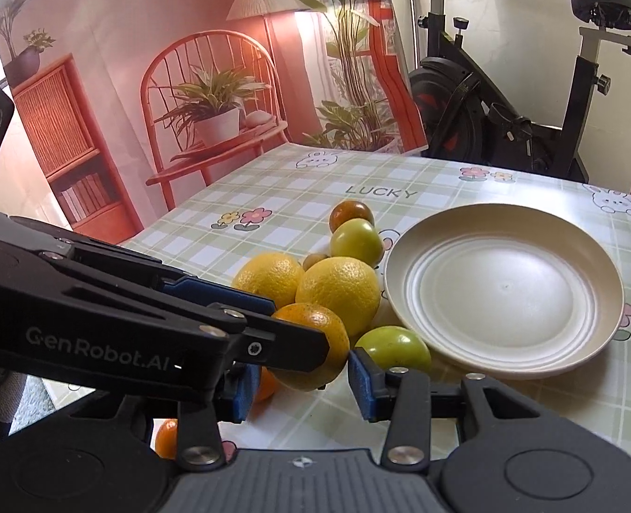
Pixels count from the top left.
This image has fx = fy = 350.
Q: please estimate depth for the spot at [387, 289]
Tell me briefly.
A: Looking through the camera, the spot at [387, 289] is about 9.4 inches away.
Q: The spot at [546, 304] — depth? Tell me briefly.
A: The spot at [546, 304] is at a depth of 8.5 inches.
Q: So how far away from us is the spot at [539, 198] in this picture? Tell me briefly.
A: Measured from the camera, the spot at [539, 198] is 13.4 inches away.
